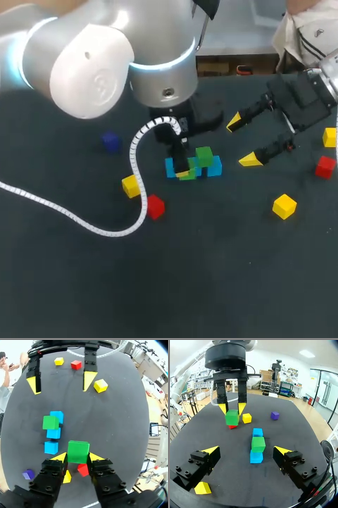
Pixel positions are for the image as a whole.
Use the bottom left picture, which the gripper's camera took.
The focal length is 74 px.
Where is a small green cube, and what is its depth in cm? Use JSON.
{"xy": [78, 451], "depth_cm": 10.0}
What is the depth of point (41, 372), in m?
0.252
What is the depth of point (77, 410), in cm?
21.7
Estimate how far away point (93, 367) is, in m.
0.092
